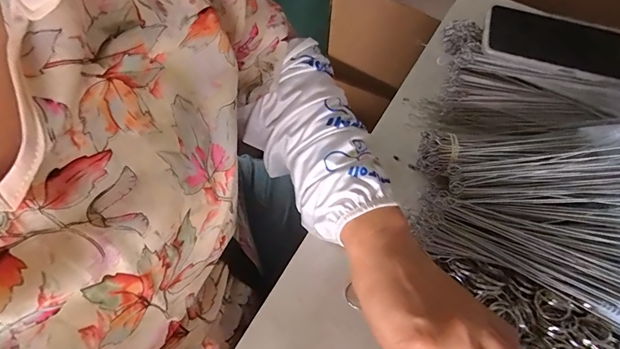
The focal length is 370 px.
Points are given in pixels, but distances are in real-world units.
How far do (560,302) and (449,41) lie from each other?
323mm

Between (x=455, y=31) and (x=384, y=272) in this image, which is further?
(x=455, y=31)

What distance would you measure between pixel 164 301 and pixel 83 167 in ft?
0.32

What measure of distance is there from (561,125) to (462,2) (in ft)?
0.89

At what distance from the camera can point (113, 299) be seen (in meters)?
0.19

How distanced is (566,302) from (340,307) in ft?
0.57

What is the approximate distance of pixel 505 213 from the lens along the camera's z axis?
0.32 meters

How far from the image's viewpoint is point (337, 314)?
12.46 inches

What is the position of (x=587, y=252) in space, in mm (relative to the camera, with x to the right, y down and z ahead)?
(215, 60, 291)

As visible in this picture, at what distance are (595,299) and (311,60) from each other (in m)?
0.29

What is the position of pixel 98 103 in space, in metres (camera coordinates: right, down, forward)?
(-0.101, -0.034, 0.175)

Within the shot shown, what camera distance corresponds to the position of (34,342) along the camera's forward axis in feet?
0.52

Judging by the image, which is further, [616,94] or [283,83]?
[616,94]

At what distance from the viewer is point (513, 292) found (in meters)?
0.30

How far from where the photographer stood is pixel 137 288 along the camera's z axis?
0.20m

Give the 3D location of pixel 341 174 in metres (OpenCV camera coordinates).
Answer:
(0.024, 0.000, 0.284)

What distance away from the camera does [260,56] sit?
315mm

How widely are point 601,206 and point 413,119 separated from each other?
0.630 ft

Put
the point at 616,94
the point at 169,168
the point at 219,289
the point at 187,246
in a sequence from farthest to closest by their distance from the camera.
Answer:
the point at 616,94
the point at 219,289
the point at 187,246
the point at 169,168

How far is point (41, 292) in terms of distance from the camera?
0.15m

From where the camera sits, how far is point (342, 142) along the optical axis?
0.966ft

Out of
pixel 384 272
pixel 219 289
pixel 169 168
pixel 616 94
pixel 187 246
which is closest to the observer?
pixel 169 168

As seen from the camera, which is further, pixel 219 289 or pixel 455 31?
pixel 455 31
